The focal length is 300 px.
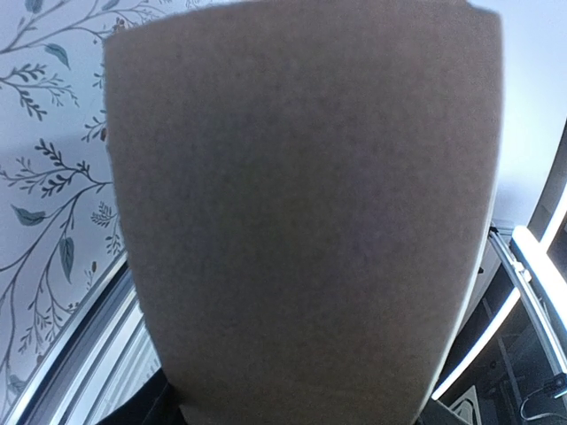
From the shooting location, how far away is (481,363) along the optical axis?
237.9 cm

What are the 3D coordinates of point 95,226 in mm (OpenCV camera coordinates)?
(-144, 14, 205)

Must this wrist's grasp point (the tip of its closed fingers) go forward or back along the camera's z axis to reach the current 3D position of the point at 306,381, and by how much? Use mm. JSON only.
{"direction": "back", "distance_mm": 37}

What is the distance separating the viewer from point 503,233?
2.649 feet

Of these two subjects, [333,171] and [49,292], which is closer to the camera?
[333,171]

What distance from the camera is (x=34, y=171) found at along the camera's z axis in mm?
141

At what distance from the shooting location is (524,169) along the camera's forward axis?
2.349 feet

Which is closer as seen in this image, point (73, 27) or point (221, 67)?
point (221, 67)

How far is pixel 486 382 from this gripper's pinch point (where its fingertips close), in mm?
3748

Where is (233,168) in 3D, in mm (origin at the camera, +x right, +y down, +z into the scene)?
(-7, -6, 45)

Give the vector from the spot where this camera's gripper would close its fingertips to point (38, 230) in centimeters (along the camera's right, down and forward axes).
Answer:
(-15.2, -3.8, 5.5)

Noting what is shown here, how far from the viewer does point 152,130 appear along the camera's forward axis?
4.6cm

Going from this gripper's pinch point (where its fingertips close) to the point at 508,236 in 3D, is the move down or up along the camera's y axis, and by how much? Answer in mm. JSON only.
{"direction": "down", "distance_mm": 41}

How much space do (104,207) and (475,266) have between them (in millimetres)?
245

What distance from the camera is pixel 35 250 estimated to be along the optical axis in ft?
0.476

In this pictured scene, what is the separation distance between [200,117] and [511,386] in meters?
3.480

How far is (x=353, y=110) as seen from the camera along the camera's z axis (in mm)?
40

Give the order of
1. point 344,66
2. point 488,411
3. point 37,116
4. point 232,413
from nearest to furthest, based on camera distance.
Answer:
point 344,66, point 232,413, point 37,116, point 488,411

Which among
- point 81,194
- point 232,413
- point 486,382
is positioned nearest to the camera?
point 232,413

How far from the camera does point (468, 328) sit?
2.650m

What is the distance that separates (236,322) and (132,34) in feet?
0.180

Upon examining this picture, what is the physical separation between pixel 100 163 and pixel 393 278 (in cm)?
22.9

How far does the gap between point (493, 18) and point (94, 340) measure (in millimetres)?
286

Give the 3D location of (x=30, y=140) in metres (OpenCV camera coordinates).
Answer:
(-0.149, -0.040, 0.134)

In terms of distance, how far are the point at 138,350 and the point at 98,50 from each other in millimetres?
278

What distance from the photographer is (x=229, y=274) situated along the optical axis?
0.166 ft

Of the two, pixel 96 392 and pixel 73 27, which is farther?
pixel 96 392
